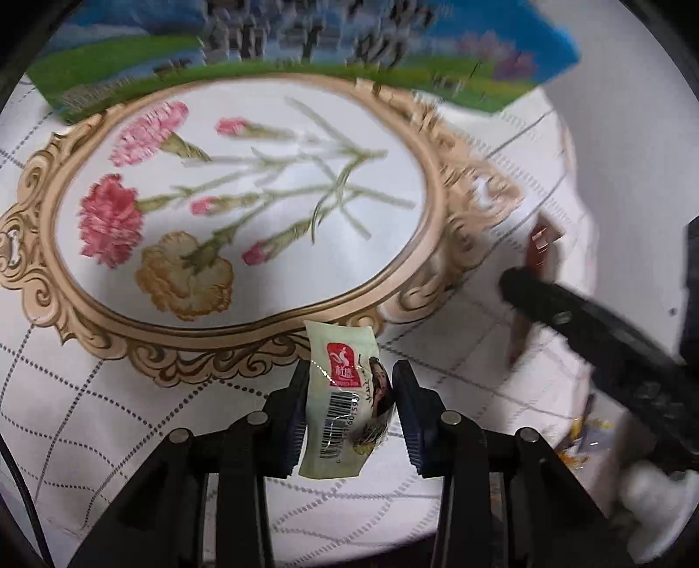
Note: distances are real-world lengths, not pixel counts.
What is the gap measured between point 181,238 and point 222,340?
6.5 cm

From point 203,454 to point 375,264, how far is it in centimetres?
14.2

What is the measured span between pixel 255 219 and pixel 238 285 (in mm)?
40

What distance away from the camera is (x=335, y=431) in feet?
0.341

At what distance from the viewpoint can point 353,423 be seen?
0.348 ft

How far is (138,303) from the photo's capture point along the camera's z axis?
4.84 inches

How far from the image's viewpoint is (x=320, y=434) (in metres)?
0.102

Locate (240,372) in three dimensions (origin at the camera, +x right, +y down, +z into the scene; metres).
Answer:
(-0.067, 0.046, 0.149)

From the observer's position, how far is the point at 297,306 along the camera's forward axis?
16.0 cm

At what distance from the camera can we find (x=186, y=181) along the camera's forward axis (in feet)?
0.415

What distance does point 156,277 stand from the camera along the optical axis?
12.6 centimetres

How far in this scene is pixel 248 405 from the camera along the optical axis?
14.7 cm

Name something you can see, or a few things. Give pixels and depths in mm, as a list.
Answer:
- pale green sachet (345, 402): 103 mm

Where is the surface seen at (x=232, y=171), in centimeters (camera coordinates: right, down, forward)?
(-7.1, -7.4, 13.5)

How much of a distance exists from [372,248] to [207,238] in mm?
103
